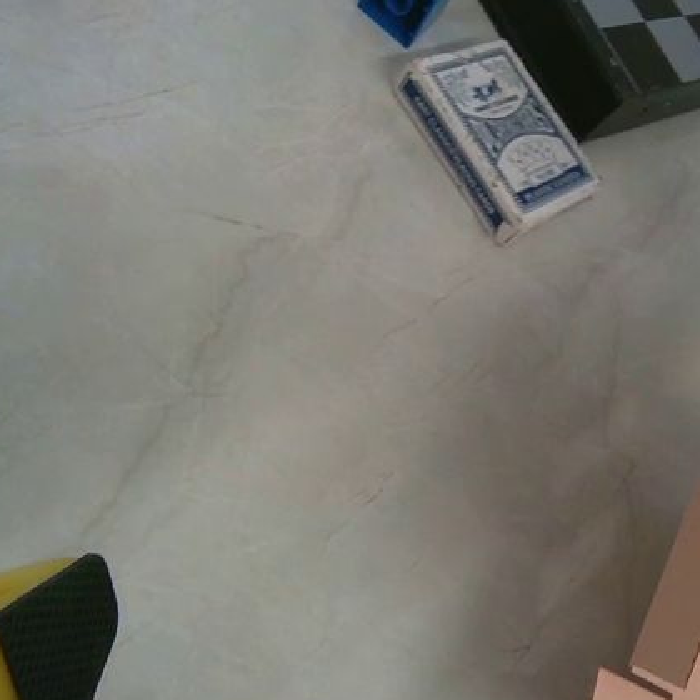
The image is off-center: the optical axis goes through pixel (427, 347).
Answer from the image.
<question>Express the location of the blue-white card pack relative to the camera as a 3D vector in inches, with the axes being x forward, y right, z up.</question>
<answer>(11.8, 1.1, 4.0)</answer>
